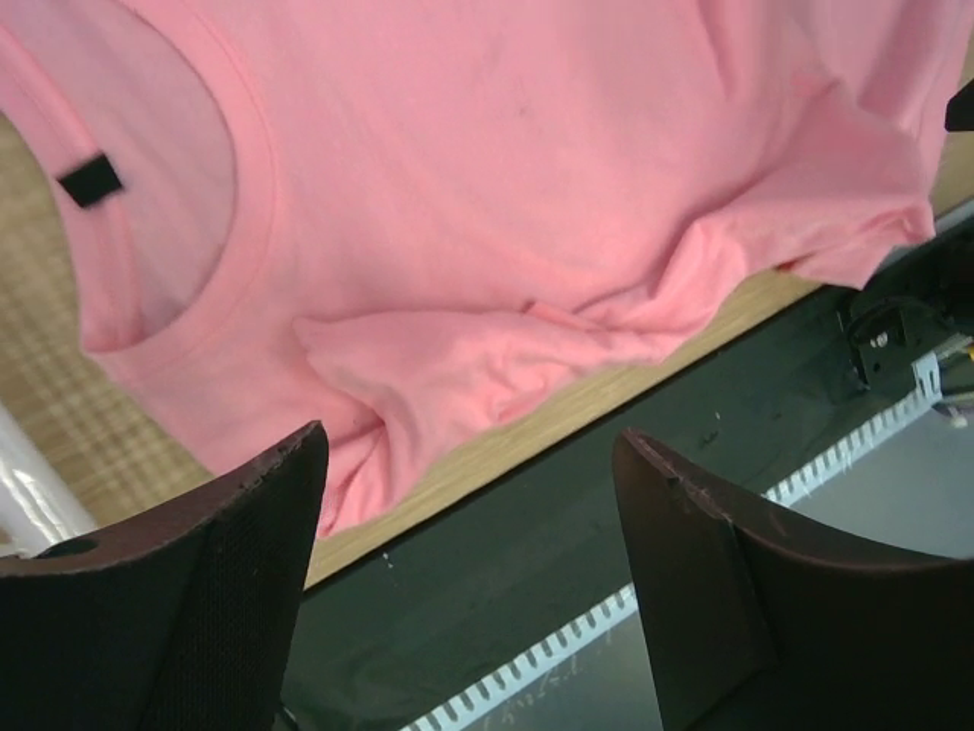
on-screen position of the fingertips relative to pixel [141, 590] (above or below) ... Above.
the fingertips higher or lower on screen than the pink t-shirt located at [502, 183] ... Lower.
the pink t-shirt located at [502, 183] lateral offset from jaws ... 1.2 centimetres right.
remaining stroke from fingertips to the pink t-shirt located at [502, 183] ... 18.5 centimetres.
